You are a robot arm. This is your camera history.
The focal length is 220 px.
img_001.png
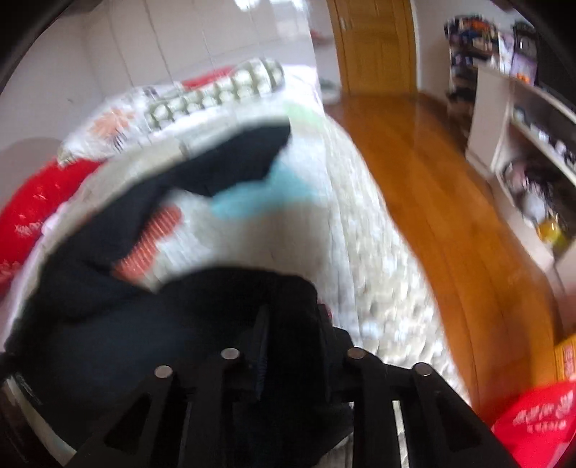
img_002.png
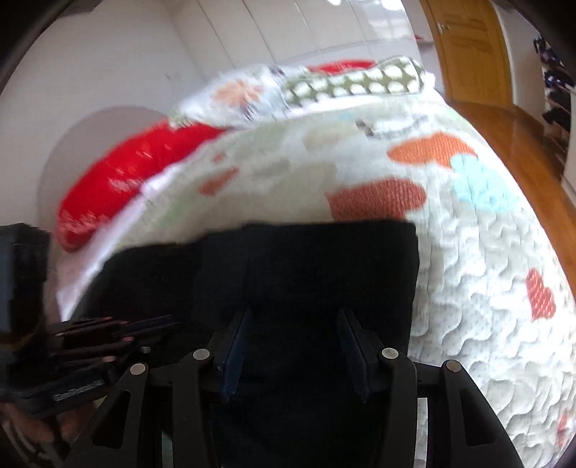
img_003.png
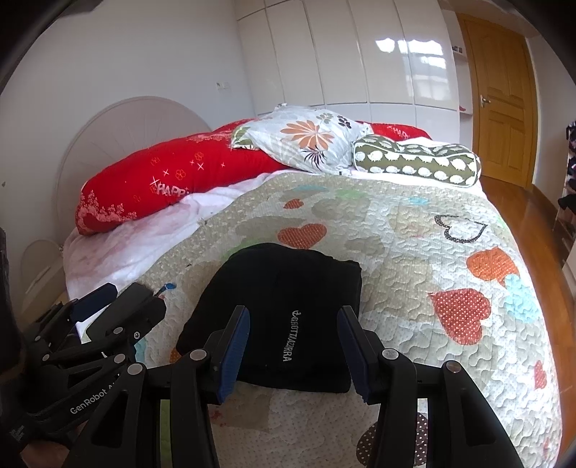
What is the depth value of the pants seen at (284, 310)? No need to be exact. 24 cm.
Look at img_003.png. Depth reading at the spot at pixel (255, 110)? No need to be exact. 213 cm.
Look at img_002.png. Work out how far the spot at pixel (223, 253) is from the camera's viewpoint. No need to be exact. 18 cm.
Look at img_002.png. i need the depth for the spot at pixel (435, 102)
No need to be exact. 32 cm.
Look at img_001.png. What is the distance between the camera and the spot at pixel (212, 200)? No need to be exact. 20 cm.
